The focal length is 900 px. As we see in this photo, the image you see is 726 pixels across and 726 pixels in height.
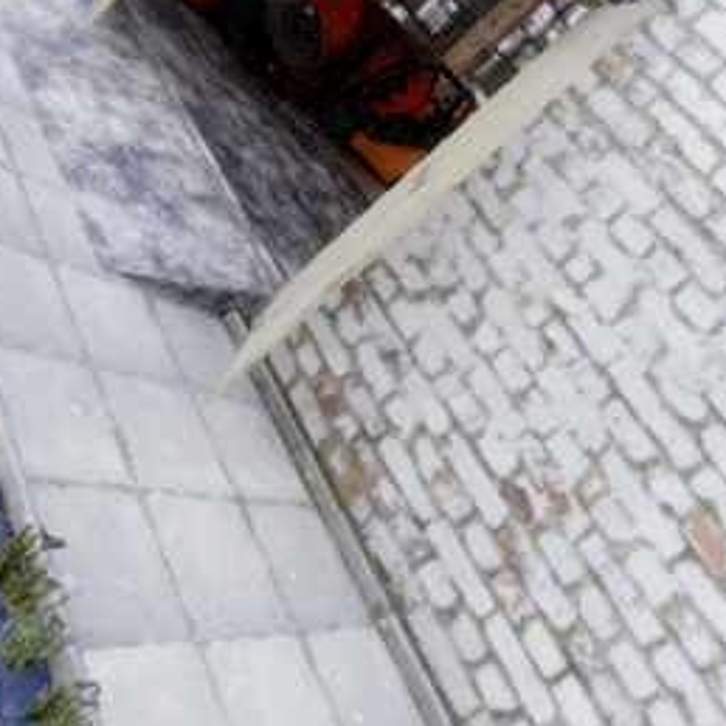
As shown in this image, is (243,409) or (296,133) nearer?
(243,409)

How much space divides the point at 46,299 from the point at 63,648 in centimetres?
271

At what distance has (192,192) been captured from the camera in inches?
351

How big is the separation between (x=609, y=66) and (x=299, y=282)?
3204 mm

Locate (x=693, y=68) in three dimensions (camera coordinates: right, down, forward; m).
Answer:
(2.65, -2.37, 6.94)

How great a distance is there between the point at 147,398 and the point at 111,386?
0.34m

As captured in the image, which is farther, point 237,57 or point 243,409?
point 237,57

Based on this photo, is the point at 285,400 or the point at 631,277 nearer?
the point at 631,277

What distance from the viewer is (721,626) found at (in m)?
6.27

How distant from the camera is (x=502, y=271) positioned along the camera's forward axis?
7506 mm

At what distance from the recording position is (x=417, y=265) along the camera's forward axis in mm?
7938

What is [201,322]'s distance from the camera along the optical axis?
796 centimetres

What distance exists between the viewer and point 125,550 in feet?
17.5

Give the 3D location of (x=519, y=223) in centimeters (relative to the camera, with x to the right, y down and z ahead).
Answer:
(132, -121, 750)

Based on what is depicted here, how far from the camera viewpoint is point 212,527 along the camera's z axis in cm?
614

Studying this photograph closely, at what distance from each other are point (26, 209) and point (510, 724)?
5.22m

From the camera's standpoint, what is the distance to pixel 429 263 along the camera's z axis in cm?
788

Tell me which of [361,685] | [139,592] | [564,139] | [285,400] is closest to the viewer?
[139,592]

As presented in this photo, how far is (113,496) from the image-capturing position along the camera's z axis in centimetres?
554

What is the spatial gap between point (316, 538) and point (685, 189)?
3.90 m

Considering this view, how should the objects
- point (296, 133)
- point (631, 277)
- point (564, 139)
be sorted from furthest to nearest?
1. point (296, 133)
2. point (564, 139)
3. point (631, 277)

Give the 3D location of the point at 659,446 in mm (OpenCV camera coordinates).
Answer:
(2141, 552, 6643)

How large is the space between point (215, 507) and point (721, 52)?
5.17m
